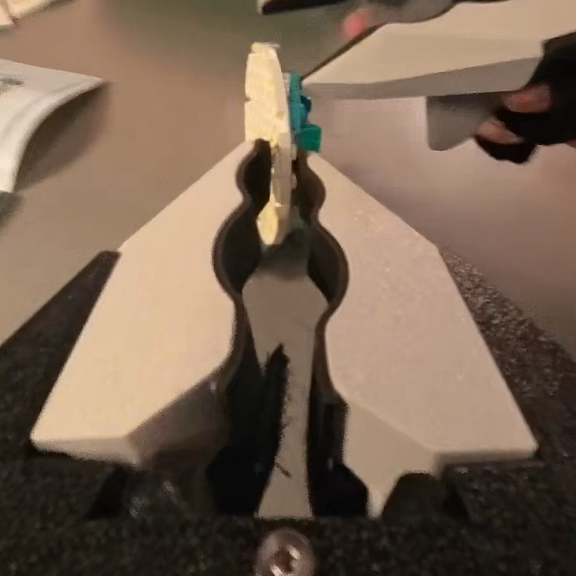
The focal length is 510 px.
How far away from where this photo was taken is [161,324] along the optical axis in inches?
3.24

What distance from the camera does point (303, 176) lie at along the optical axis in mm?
119

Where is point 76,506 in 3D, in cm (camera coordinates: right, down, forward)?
(-2.4, 2.3, 6.2)

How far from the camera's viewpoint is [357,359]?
0.256ft

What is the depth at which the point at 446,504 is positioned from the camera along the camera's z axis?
0.07 m

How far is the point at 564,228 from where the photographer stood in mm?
269

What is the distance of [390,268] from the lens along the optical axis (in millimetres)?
93

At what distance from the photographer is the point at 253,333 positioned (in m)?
0.21

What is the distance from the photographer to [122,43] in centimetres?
34.4

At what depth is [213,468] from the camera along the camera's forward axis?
17.5cm
